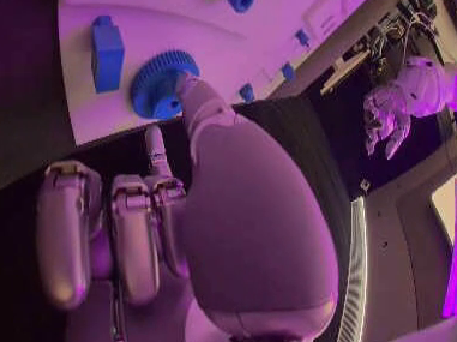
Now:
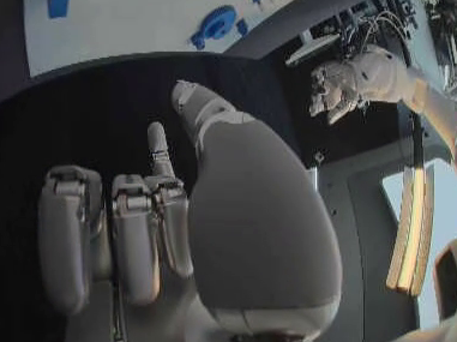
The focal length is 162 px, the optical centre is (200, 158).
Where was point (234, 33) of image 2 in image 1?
[279, 77]
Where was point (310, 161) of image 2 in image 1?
[356, 192]
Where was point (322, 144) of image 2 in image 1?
[365, 169]
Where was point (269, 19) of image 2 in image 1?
[311, 56]
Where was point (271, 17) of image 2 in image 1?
[314, 53]
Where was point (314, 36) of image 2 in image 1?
[345, 58]
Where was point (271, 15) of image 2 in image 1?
[314, 51]
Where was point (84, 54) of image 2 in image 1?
[134, 120]
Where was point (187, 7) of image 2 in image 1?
[240, 61]
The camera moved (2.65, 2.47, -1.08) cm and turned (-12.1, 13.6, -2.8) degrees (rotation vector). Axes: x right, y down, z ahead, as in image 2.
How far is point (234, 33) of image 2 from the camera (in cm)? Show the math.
Same point in image 1: (279, 77)
Lens distortion: too large to triangulate
Depth ≈ 29.4 cm
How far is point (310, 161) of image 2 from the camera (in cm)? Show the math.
Same point in image 1: (356, 192)
Lens distortion: too large to triangulate
Depth ≈ 253.2 cm
